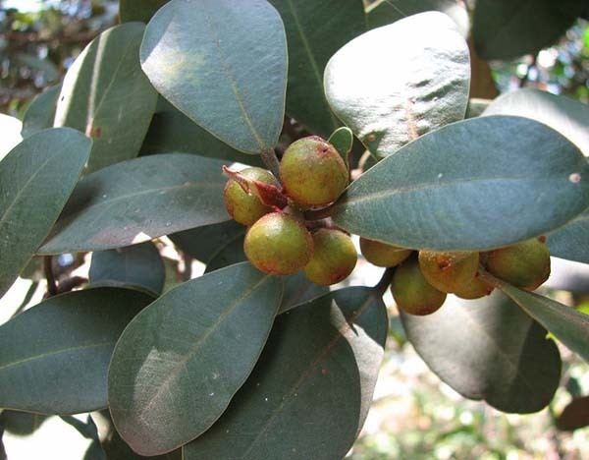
Question: how wide the green leaf at (188, 356) is? (in centimeters)
Answer: 2.7

Question: How wide should I open the fingers to get around the unripe fig at (313, 172)? (in centimeters)
Answer: 1.5

Question: Camera distance of the unripe fig at (313, 172)? (in centimeters)
Answer: 21.2

Question: Guess how far the green leaf at (188, 356) is from the lens. (in centimeters)
Answer: 22.1

